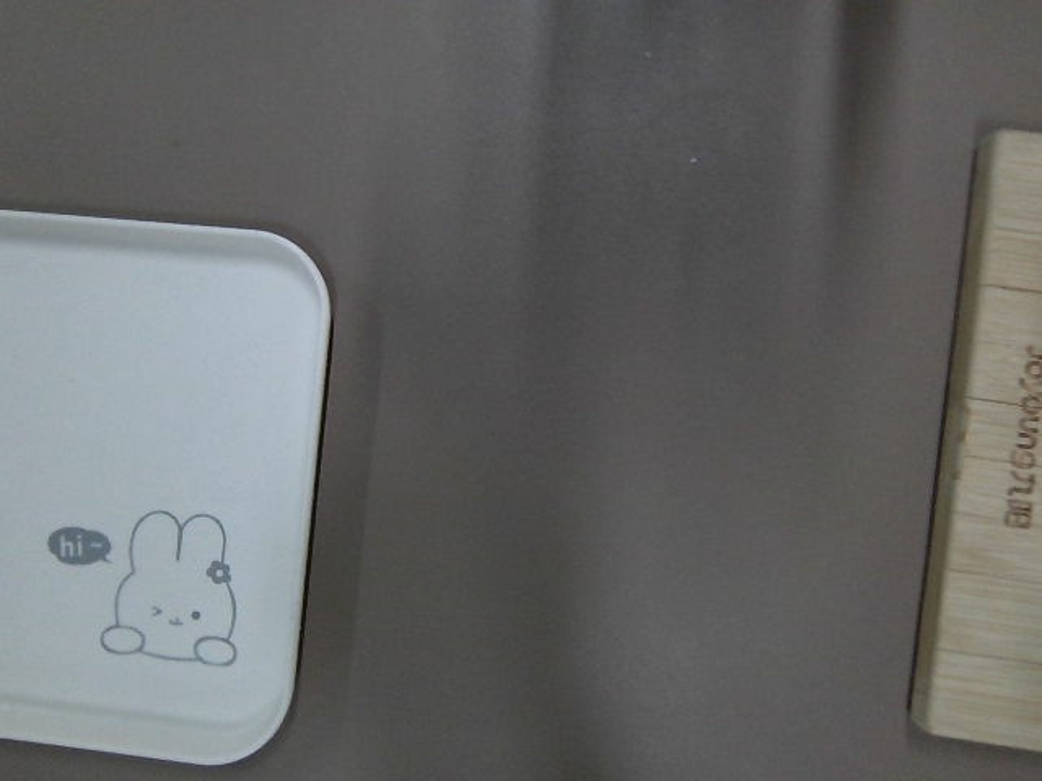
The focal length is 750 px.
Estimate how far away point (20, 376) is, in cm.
32.8
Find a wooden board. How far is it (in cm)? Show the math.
Pixel: (979, 663)
Edge pixels: (976, 160), (976, 739)
Size in the image = 739 - 160 = 579 px
True size: about 22.7 cm
Depth = focal length * true size / size in the image = 750 * 22.7 / 579 = 29.4 cm
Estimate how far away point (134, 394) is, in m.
0.325
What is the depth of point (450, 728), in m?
0.311
